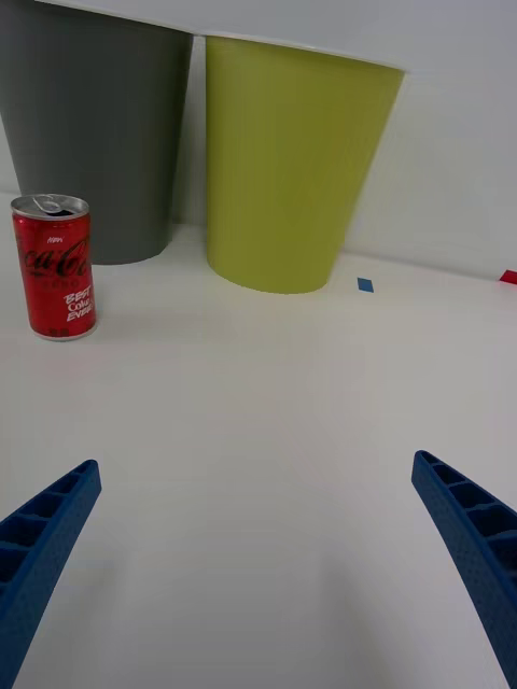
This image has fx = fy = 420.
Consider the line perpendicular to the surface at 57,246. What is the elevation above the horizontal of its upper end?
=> 0 degrees
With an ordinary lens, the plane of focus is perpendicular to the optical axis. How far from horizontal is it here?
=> 57 degrees
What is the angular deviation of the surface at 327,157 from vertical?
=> 8 degrees
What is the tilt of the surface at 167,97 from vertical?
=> 8 degrees
